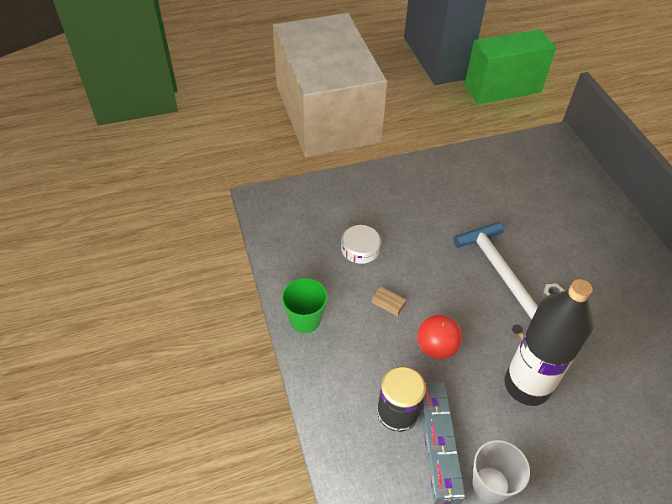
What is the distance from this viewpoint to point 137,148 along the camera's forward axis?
2.46 metres

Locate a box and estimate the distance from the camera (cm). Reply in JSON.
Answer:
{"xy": [441, 446], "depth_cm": 106.4}

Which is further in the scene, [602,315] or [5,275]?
[5,275]

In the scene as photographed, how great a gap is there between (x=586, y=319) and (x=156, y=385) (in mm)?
1293

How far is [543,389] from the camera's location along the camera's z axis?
1101 mm

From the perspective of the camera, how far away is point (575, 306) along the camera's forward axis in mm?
947

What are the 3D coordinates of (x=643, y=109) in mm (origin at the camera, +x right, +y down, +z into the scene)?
(1291, -597, 2662)

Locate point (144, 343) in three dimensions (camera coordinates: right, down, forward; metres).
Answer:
(-0.581, 0.280, 1.929)

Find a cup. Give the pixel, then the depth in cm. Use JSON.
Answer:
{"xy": [304, 303], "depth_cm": 126.4}

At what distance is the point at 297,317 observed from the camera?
3.855ft

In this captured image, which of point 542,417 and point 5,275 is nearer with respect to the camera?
point 542,417

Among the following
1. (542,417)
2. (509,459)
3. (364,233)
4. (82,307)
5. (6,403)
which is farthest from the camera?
(82,307)

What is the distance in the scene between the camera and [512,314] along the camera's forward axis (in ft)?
4.18

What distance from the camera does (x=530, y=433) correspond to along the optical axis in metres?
1.12

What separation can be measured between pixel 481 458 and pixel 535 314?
253 millimetres

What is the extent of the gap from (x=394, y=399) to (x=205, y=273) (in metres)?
1.20

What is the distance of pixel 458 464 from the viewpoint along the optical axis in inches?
41.15

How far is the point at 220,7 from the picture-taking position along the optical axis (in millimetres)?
3091

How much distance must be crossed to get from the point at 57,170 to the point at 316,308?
156.4cm
